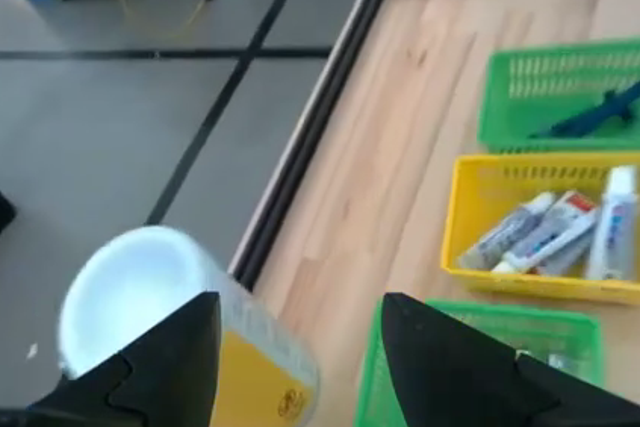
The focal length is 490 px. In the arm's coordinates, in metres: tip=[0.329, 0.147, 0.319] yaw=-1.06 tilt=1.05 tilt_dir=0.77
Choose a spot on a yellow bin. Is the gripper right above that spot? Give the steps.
Yellow bin: at (559, 168)
Going straight down, the gripper lands: below the picture
Offset right in the picture ≈ 0.139 m
Offset up in the picture ≈ 0.232 m
Picture right, in the arm's axes = (cos(yaw), sin(yaw)) = (cos(-1.06), sin(-1.06)) = (0.489, -0.872)
Picture up, in the arm's axes = (-sin(yaw), cos(yaw)) = (0.872, 0.489)
Move = offset right · picture right + offset up · picture up = 0.139 · (0.489, -0.872) + 0.232 · (0.872, 0.489) = (0.270, -0.008) m
New position = tip + move = (0.329, 0.147) + (0.270, -0.008) = (0.599, 0.139) m
Length of the move = √(0.270² + (-0.008)²) = 0.270 m
Lined up (within 0.02 m)? 0.270 ≥ 0.02, so no
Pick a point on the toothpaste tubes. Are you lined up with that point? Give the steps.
Toothpaste tubes: at (559, 232)
Going straight down, the gripper lands: below the picture
Offset right in the picture ≈ 0.124 m
Offset up in the picture ≈ 0.185 m
Picture right, in the arm's axes = (cos(yaw), sin(yaw)) = (cos(-1.06), sin(-1.06)) = (0.489, -0.872)
Picture up, in the arm's axes = (-sin(yaw), cos(yaw)) = (0.872, 0.489)
Move = offset right · picture right + offset up · picture up = 0.124 · (0.489, -0.872) + 0.185 · (0.872, 0.489) = (0.222, -0.018) m
New position = tip + move = (0.329, 0.147) + (0.222, -0.018) = (0.551, 0.129) m
Length of the move = √(0.222² + (-0.018)²) = 0.223 m
Lined up (within 0.02 m)? 0.223 ≥ 0.02, so no
